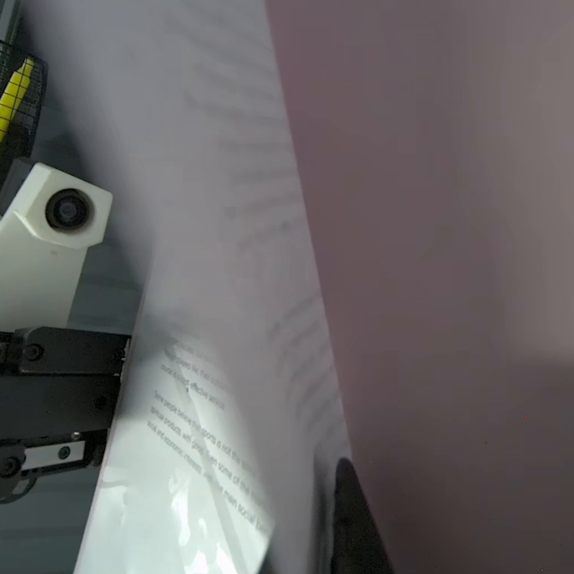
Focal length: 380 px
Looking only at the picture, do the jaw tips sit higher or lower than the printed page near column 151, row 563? higher
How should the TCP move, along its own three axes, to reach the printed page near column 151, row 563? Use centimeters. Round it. left by 6 cm / down by 6 cm / forward by 1 cm
